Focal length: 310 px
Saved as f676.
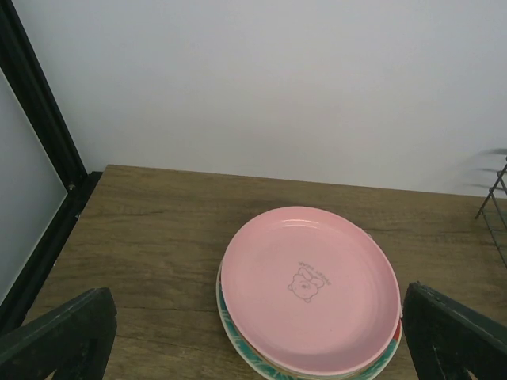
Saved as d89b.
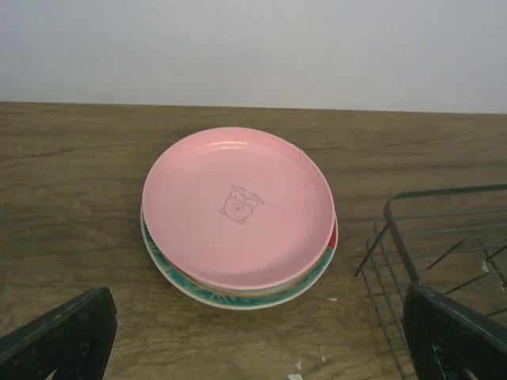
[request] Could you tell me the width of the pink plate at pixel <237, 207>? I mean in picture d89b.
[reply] 19.5 cm
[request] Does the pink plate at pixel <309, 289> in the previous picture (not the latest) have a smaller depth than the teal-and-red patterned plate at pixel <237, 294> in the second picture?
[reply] no
